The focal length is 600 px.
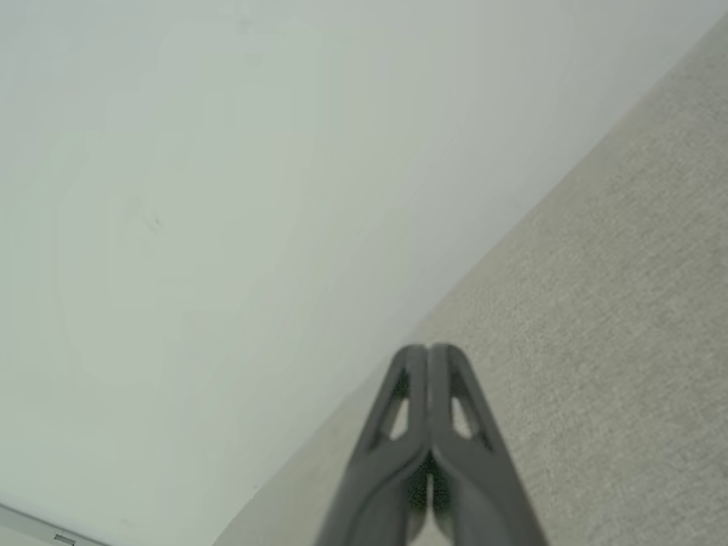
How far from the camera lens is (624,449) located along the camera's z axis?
0.211 metres

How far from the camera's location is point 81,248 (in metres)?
0.744

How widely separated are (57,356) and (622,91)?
77.6 centimetres

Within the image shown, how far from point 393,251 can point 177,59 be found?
0.948 ft

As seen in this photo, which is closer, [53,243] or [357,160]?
[357,160]

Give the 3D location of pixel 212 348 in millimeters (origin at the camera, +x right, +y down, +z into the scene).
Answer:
(-198, 100, 800)

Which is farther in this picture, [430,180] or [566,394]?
[430,180]

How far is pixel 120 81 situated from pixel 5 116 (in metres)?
0.140

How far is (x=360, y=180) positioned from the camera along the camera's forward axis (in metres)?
0.652

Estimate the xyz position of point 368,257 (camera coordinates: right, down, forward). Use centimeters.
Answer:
(0.6, -1.8, 69.7)

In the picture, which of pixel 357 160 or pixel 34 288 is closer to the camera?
pixel 357 160

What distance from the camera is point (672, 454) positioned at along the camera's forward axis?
192mm

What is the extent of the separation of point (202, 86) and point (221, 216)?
0.459 feet

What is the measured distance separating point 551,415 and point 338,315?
0.501 metres

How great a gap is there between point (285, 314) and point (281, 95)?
0.266 meters

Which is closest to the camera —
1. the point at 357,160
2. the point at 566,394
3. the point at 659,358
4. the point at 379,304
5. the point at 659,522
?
the point at 659,522

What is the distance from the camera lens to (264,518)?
58.2 cm

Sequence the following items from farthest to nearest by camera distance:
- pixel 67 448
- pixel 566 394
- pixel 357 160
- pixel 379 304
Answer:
pixel 67 448 > pixel 379 304 > pixel 357 160 > pixel 566 394

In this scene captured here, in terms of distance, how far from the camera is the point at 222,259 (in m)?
0.726

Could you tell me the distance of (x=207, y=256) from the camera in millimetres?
725

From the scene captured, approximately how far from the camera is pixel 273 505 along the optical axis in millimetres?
581

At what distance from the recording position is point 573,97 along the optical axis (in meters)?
0.577

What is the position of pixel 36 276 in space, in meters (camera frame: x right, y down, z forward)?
(-0.403, 0.006, 0.774)
